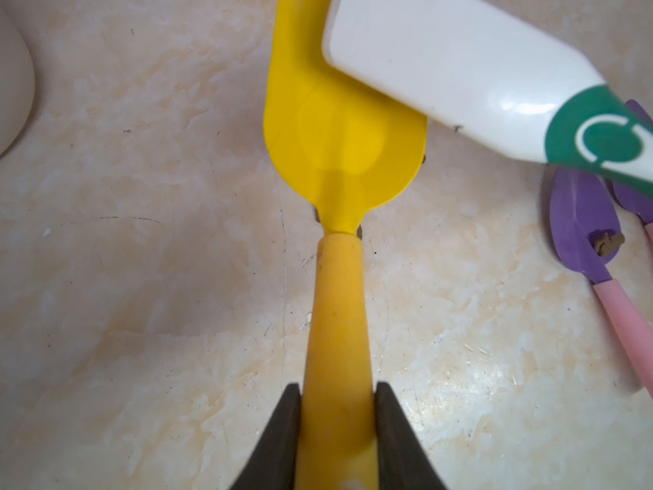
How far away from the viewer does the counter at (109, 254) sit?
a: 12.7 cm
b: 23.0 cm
b
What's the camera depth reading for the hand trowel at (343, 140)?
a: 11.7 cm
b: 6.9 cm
a
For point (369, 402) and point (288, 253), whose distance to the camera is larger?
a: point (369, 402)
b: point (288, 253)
b
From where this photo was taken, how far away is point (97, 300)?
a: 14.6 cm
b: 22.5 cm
b
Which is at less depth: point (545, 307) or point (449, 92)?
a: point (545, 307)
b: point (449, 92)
b
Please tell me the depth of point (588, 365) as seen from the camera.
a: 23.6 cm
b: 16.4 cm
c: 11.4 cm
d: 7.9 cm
a
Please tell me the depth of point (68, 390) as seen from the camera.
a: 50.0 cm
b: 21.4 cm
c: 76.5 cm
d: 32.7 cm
b
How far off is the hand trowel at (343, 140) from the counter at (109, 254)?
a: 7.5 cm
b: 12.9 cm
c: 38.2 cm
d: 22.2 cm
d
